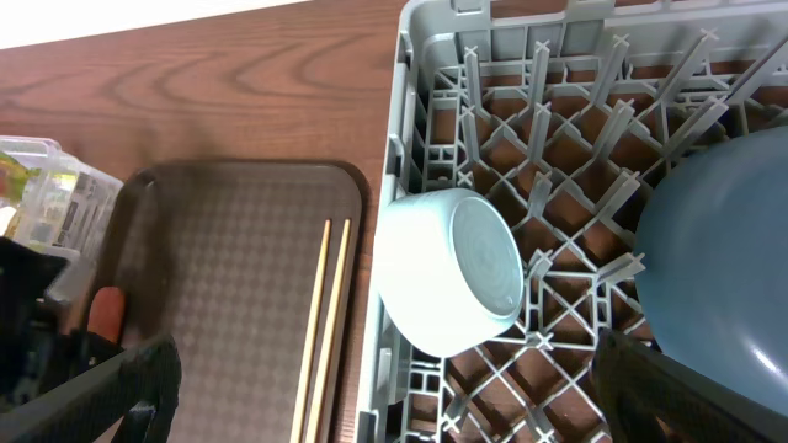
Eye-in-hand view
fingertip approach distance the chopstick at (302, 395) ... 18.4cm
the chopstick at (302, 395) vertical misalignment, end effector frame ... 21.8cm down
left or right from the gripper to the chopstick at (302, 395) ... left
